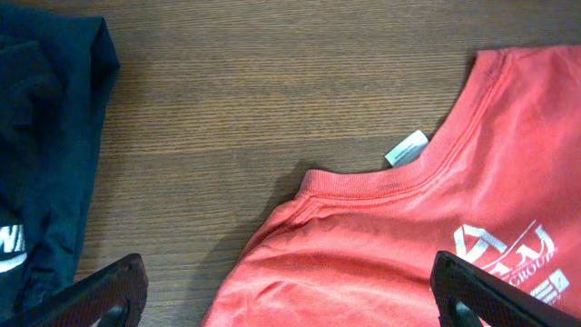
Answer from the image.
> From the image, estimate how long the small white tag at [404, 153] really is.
33 millimetres
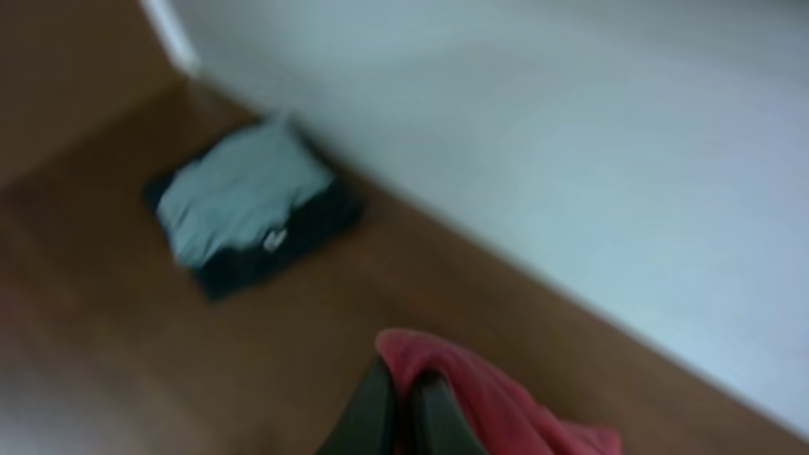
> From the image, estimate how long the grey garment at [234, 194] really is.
229 millimetres
